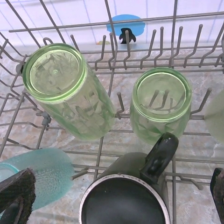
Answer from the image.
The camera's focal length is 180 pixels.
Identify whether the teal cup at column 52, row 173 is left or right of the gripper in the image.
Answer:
left
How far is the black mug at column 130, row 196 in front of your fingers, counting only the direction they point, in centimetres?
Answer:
3.8
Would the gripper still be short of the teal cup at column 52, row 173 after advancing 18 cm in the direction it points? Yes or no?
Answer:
No
